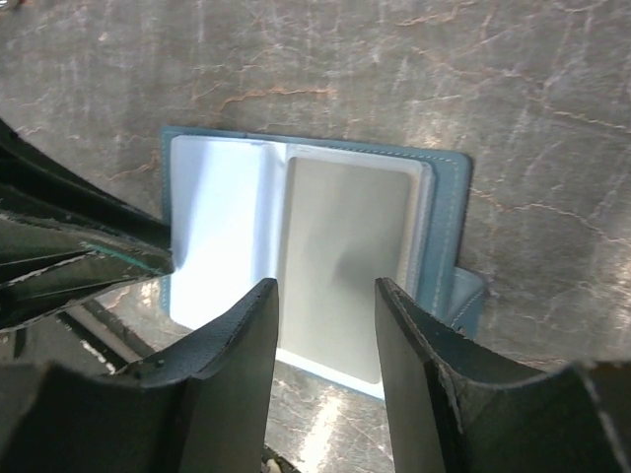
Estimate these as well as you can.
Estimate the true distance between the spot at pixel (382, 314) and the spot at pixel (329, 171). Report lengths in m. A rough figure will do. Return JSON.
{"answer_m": 0.07}
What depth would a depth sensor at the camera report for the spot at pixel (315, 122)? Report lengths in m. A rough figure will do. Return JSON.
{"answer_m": 0.18}
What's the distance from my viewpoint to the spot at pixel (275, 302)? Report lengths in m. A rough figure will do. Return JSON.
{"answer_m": 0.13}
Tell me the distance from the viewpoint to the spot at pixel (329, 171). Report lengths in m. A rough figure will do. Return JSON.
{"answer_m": 0.17}
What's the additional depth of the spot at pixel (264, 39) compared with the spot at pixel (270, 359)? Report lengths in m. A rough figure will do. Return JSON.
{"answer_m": 0.07}
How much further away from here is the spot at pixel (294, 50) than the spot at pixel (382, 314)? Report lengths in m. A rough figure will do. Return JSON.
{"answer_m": 0.06}
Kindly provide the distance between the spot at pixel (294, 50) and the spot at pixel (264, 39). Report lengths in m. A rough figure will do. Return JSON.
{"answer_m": 0.02}
